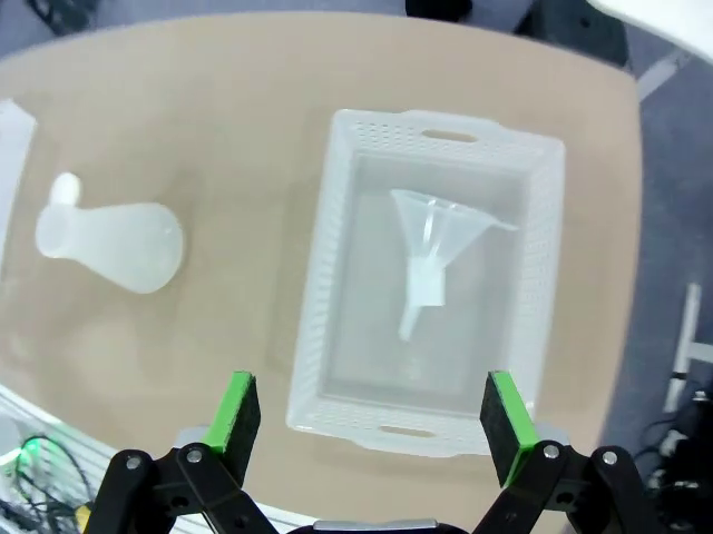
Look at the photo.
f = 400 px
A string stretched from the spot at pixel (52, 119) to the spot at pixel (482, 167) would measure 62.9 cm.
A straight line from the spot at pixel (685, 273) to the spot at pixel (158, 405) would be 156.7 cm long.
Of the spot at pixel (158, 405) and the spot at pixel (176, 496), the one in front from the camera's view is the spot at pixel (176, 496).
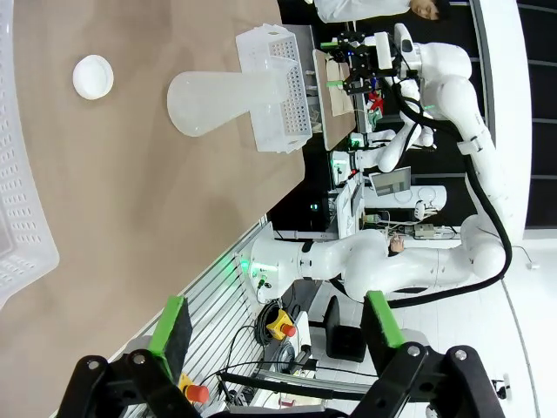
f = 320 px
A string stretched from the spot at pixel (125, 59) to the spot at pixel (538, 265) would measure 497.3 cm.
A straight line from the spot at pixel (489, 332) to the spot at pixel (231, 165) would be 334.6 cm long.
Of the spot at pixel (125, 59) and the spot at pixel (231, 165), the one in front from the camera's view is the spot at pixel (125, 59).
